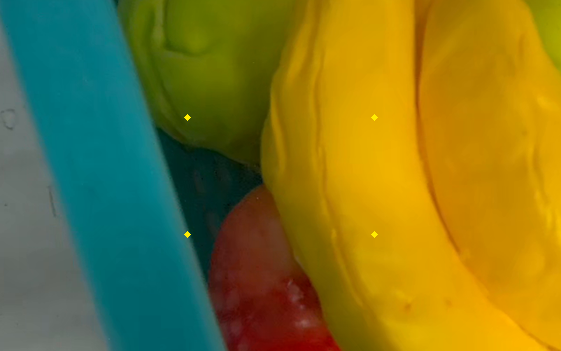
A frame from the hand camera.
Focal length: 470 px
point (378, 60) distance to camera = 0.095 m.
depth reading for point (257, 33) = 0.116 m.
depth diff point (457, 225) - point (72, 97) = 0.032 m.
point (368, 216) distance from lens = 0.092 m.
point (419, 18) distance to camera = 0.103 m.
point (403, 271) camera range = 0.093 m.
